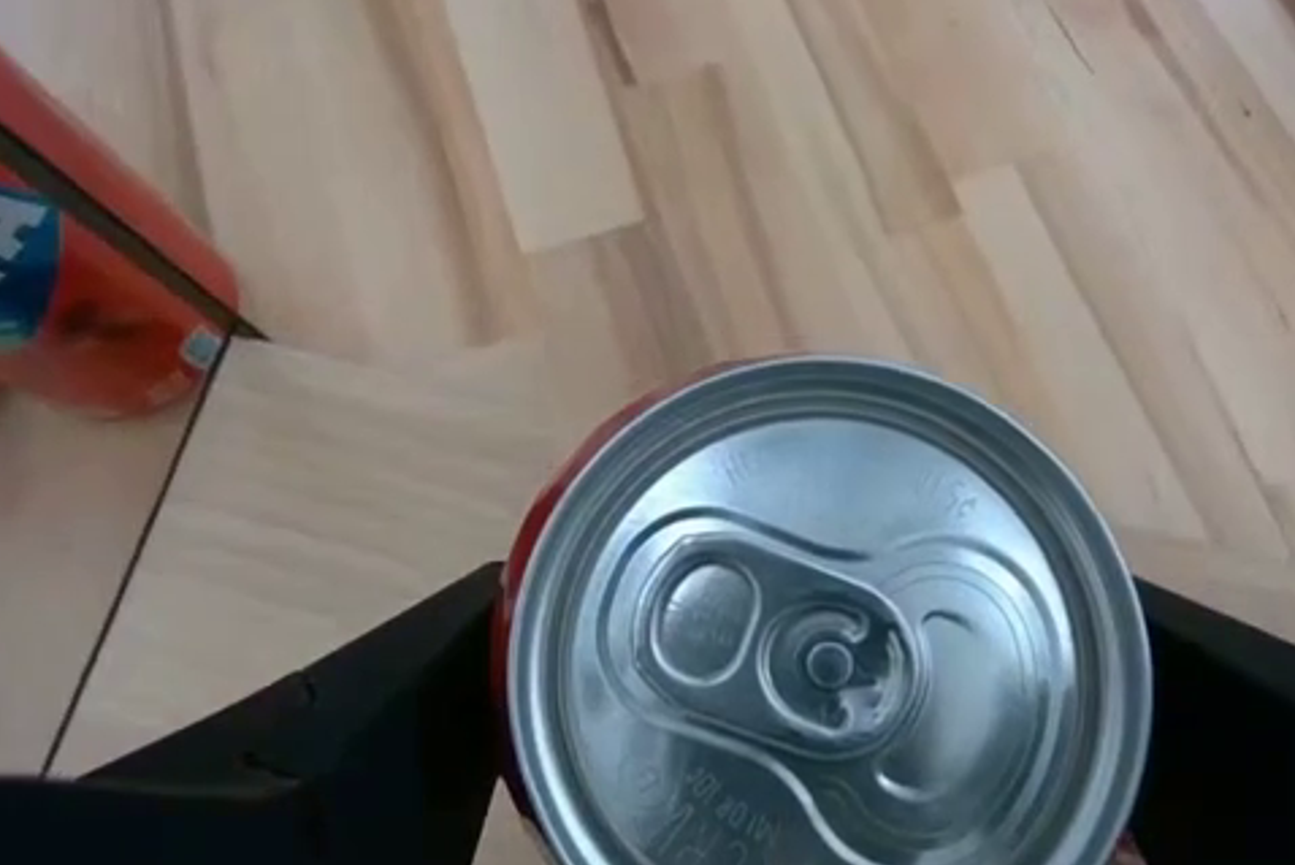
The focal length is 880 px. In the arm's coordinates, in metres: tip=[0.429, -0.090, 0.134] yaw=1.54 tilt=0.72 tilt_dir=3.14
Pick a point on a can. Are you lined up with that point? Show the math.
Can: pixel (824, 668)
Where the gripper would land if it went straight down: (803, 589)
Error right in the picture ≈ -0.001 m
Error up in the picture ≈ -0.013 m
Picture right, in the arm's axes = (cos(yaw), sin(yaw)) = (cos(1.54), sin(1.54)) = (0.031, 1.000)
Picture up, in the arm's axes = (-sin(yaw), cos(yaw)) = (-1.000, 0.031)
Move = error right · picture right + error up · picture up = -0.001 · (0.031, 1.000) + (-0.013) · (-1.000, 0.031) = (0.013, -0.001) m
New position = tip + move = (0.429, -0.090) + (0.013, -0.001) = (0.442, -0.091) m
Length of the move = √(0.013² + (-0.001)²) = 0.013 m
Lined up (within 0.02 m)? 0.013 < 0.02, so yes
